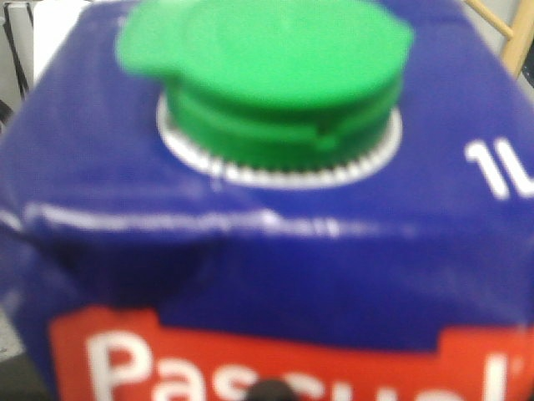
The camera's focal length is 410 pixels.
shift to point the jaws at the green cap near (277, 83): Right: 0.1 centimetres, up: 6.5 centimetres
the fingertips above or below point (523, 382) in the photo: Above
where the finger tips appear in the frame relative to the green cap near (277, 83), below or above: Below
